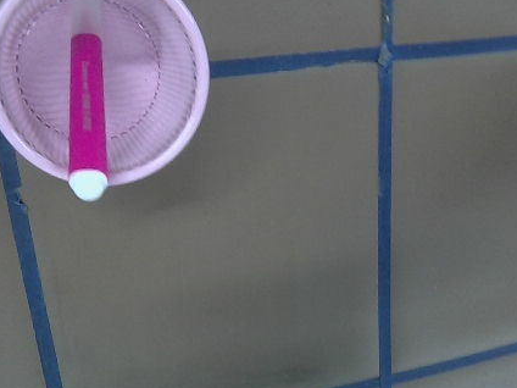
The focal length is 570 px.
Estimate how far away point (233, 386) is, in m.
0.404
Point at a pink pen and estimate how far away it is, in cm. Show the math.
Position in the image: (88, 167)
Endpoints: (70, 100), (103, 100)
Apparent size = 103 − 70 = 33 px
Real size ≈ 1.4 cm
Distance = focal length × real size ÷ apparent size = 570 × 1.4 ÷ 33 = 24.2 cm
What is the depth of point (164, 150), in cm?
25.0
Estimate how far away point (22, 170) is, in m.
0.327
